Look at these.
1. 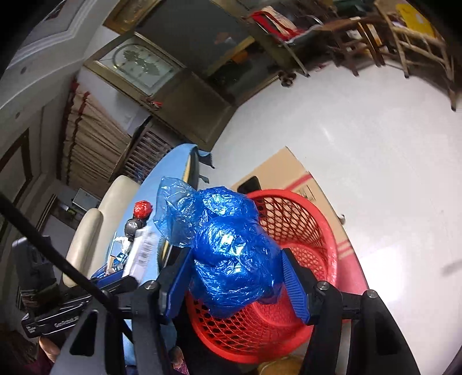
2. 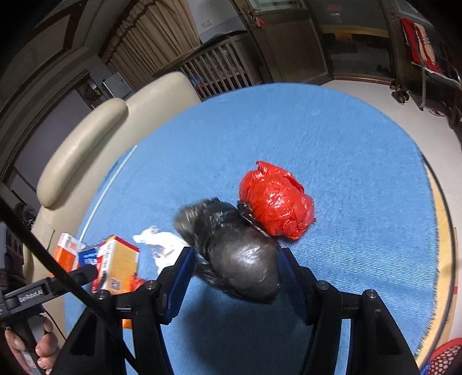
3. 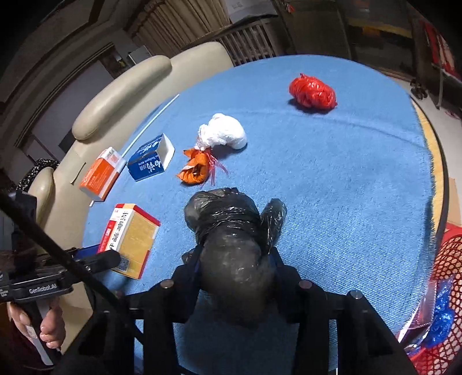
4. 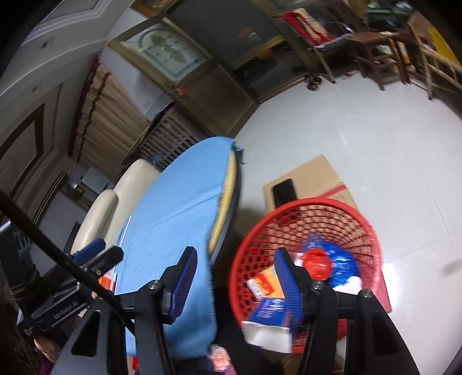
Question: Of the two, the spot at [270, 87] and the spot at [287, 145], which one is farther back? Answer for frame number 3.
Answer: the spot at [270, 87]

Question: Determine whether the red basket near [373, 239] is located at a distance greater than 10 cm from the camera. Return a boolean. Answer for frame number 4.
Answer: true

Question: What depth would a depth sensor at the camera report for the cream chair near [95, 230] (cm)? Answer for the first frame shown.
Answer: approximately 83.0 cm

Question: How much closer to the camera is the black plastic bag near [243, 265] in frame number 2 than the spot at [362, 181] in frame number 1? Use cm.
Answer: 55.4 cm

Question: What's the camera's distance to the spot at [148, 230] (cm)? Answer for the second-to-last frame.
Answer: approximately 19.7 cm

